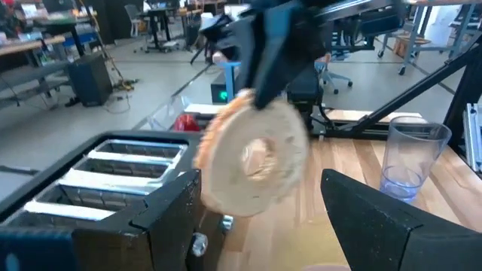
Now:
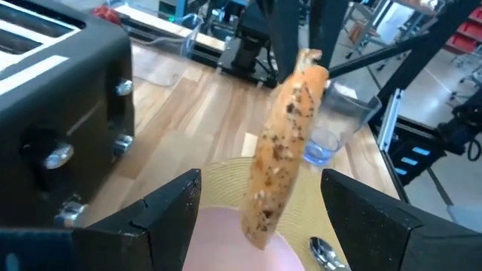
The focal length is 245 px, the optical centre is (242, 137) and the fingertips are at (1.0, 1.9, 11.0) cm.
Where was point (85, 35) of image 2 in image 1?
[191, 150]
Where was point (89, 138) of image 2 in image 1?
[209, 225]
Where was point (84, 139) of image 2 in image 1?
[207, 227]
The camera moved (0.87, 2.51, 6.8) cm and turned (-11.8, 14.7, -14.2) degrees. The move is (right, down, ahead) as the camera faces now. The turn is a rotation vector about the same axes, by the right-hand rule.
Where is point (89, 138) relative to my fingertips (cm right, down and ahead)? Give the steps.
Same point in image 1: (209, 225)
Lens distortion: small
Without the rotation = (209, 225) rotated by (11.8, -14.7, 14.2) degrees = (129, 157)
Shift in x = 129 − 89 = 40 px
Pixels from centre = 129 − 242 = -113 px
Depth = (focal length × move right − pixels from centre × move ahead) / shift = (245 × 0.87 − (-113) × 6.8) / 40 = (213.15 − (-768.4)) / 40 = 981.55 / 40 = 24.5 cm
Right of the camera = (x − centre x) × depth / focal length = (89 − 242) × 24.5 / 245 = -15.3 cm
Down from the camera = (y − centre y) × depth / focal length = (138 − 137) × 24.5 / 245 = 0.1 cm
From the fingertips = (right, down, depth) − fingertips = (-15.3, 0.1, 24.5) − (1.0, 1.9, 11.0) = (-16.3, -1.8, 13.5) cm
Between the fingers? no
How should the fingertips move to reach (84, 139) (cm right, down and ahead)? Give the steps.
Same point in image 1: (207, 227)
Lens distortion: small
Without the rotation = (207, 227) rotated by (11.8, -14.7, 14.2) degrees = (127, 159)
Shift in x = 127 − 84 = 43 px
Pixels from centre = 127 − 242 = -115 px
Depth = (focal length × move right − pixels from centre × move ahead) / shift = (245 × 0.87 − (-115) × 6.8) / 43 = (213.15 − (-782)) / 43 = 995.15 / 43 = 23.1 cm
Right of the camera ≈ -15.1 cm
Down from the camera ≈ 0.2 cm
From the fingertips = (right, down, depth) − fingertips = (-15.1, 0.2, 23.1) − (1.0, 1.9, 11.0) = (-16.1, -1.7, 12.1) cm
Between the fingers? no
